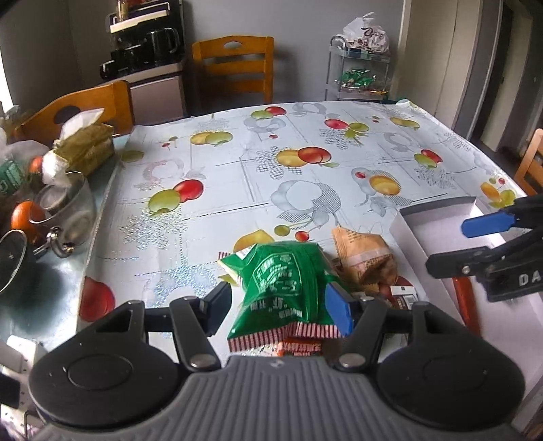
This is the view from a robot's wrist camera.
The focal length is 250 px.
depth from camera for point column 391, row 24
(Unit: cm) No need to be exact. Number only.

112

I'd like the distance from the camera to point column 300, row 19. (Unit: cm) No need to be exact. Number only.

105

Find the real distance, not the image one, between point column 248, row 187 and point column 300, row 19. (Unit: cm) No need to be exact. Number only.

130

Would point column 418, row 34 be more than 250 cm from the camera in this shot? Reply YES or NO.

NO

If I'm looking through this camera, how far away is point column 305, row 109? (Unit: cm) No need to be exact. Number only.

59

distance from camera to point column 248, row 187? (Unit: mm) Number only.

378

